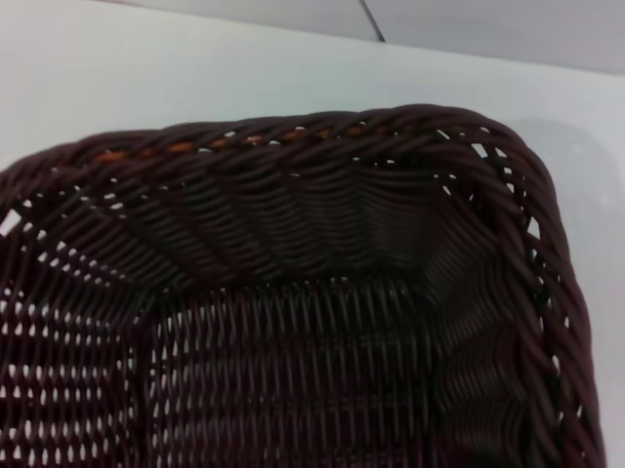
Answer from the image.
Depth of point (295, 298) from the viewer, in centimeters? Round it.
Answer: ~30cm
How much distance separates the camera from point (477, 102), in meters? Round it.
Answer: ~0.29m
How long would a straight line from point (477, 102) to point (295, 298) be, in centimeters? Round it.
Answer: ~13cm
